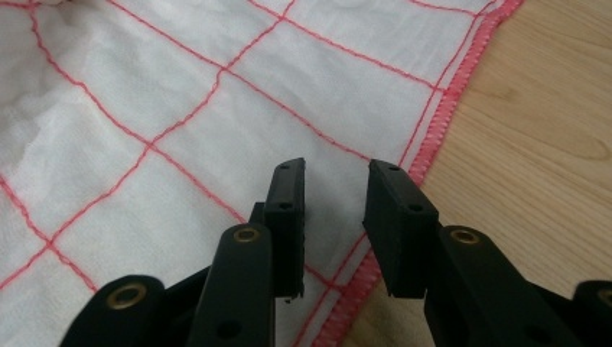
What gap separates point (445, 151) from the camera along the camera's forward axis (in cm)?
12.6

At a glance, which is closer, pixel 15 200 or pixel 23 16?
pixel 15 200

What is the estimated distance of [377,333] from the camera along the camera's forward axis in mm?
98

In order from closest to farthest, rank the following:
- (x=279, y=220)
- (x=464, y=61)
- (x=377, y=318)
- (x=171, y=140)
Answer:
(x=279, y=220), (x=377, y=318), (x=171, y=140), (x=464, y=61)

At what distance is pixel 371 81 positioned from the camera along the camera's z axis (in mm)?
140

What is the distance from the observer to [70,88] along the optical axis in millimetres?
136

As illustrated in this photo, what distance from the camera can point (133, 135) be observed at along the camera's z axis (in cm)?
12.6

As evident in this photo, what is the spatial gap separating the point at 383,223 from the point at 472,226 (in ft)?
0.171

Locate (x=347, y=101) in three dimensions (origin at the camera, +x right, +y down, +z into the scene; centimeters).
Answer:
(1.8, -3.1, 13.5)

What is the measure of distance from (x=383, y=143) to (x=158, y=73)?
10.4 centimetres

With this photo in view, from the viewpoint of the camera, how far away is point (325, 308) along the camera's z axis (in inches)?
3.96

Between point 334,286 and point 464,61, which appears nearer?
point 334,286

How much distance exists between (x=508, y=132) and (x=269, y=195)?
0.109 metres

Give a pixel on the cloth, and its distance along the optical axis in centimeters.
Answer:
[181, 109], 13.2 centimeters

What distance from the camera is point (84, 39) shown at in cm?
14.9

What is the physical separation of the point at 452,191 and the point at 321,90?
0.068m

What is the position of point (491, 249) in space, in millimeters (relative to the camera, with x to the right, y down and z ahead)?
(37, 15, 63)

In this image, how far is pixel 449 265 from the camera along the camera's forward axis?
6.1 cm
